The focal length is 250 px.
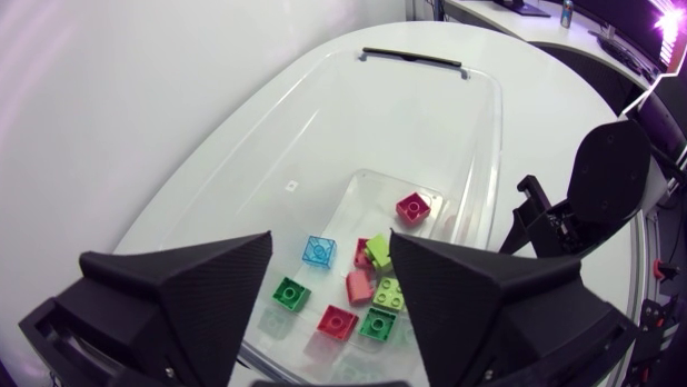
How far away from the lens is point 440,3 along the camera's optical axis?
0.968 metres

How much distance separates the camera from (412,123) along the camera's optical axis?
0.277m

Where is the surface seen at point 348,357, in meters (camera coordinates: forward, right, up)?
(0.237, 0.008, -0.183)

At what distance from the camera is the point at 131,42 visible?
25.8 cm

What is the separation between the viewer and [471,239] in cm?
12.4

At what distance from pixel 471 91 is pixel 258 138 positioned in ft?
0.675

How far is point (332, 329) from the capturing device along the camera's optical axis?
0.239 m

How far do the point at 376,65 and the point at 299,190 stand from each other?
157 mm

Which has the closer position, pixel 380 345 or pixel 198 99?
pixel 380 345

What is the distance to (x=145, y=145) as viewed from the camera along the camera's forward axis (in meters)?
0.370

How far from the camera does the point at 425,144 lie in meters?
0.292

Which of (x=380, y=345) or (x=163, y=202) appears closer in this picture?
(x=380, y=345)

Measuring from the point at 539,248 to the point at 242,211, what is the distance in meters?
0.250

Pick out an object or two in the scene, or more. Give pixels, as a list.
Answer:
- clear plastic container (487, 102)

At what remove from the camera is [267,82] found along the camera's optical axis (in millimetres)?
591

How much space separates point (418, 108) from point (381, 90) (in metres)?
0.045

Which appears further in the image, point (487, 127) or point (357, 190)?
point (357, 190)

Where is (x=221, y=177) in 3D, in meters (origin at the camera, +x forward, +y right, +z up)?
(0.174, -0.091, 0.011)
